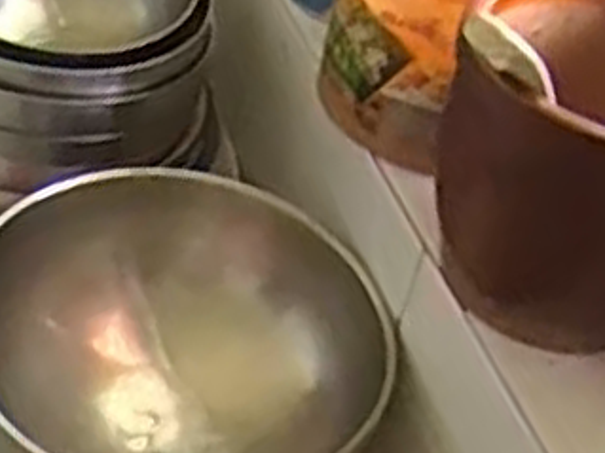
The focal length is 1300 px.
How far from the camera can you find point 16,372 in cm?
53.7

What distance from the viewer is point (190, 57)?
1.921 feet

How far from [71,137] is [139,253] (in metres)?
0.070

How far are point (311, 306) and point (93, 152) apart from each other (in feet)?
0.416

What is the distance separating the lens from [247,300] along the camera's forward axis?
53.8 centimetres

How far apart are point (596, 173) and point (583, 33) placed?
80 millimetres

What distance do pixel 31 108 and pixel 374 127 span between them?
0.153 meters

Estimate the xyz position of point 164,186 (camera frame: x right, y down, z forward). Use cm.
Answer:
(-5.9, -1.7, 54.7)

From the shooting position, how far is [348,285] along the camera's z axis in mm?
534

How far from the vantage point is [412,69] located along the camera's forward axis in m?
0.496

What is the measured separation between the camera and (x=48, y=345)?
53.4 cm

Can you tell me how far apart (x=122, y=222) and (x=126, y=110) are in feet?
0.193

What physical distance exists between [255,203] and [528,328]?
0.437ft

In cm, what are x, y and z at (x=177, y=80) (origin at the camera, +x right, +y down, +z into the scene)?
(-5.7, -6.7, 58.6)

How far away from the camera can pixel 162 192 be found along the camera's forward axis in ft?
1.795

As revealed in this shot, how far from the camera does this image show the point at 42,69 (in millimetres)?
550

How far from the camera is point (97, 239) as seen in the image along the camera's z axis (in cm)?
54.5

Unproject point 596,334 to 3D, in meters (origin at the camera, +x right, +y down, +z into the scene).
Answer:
(0.100, 0.037, 0.457)
